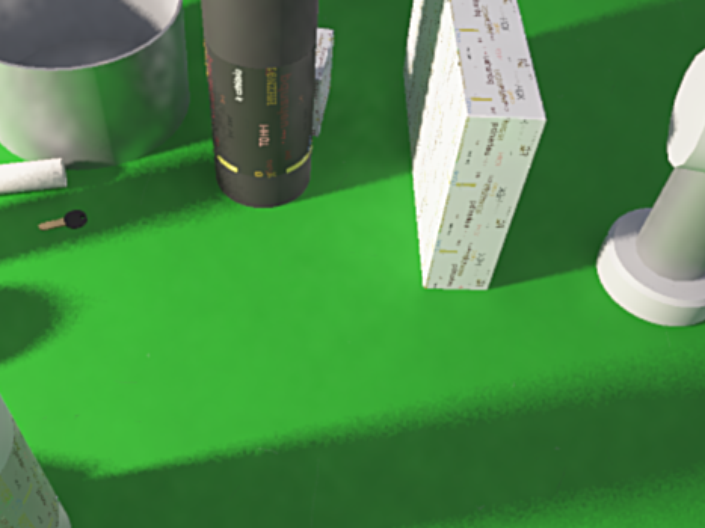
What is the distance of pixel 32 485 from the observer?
447 mm

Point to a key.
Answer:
(67,221)

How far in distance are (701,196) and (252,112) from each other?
343 mm

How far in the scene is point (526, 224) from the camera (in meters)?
0.740

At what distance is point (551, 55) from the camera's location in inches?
35.41

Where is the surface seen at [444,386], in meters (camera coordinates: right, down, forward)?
(0.072, 0.096, 0.627)

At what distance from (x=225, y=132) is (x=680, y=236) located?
37.0 centimetres

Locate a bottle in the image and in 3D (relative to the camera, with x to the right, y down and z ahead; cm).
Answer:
(260, 24), at (-6.5, -17.0, 57.7)

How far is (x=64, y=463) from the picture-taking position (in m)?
0.565

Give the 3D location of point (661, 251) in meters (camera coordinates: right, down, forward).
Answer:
(0.247, -0.010, 0.652)

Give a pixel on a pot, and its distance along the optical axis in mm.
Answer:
(79, 26), 840 mm

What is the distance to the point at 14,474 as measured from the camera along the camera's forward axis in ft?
1.375

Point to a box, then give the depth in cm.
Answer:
[467,94], 55.0 cm

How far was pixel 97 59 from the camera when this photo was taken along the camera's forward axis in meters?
0.833

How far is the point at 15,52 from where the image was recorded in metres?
0.813

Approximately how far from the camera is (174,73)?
0.735 metres
